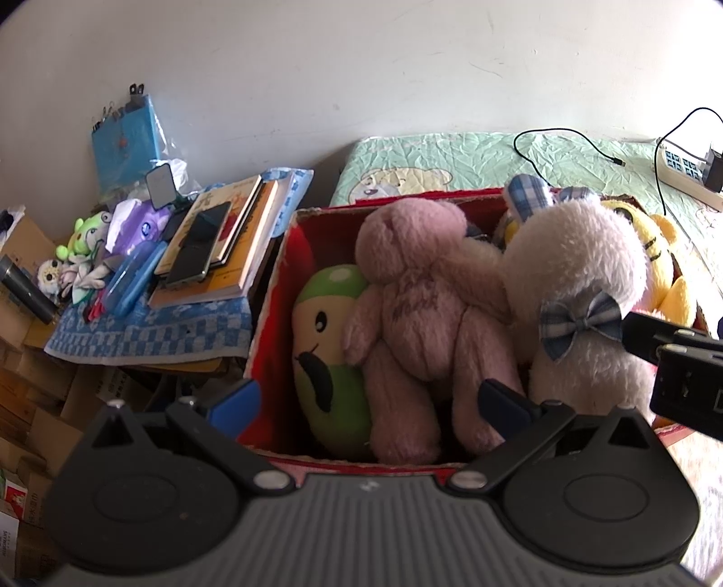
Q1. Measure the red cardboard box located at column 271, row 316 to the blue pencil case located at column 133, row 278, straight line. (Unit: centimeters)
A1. 39.1 cm

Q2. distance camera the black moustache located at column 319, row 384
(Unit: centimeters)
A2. 18.7 cm

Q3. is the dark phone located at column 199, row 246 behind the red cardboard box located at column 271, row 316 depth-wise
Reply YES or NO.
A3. YES

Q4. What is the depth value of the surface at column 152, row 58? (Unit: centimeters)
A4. 44.1 cm

